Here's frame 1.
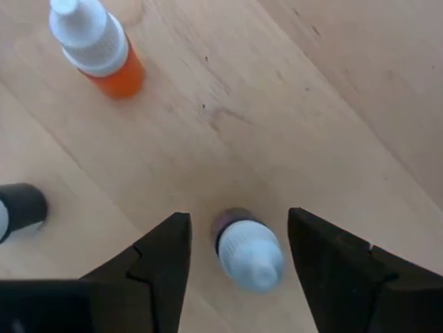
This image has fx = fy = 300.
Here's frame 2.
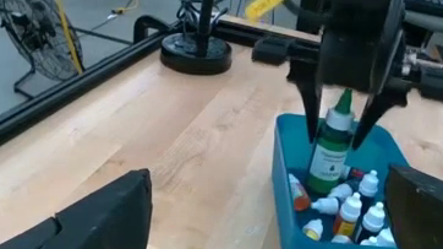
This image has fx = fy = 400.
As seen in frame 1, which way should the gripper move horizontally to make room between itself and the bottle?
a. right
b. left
a
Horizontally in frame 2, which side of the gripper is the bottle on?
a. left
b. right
b
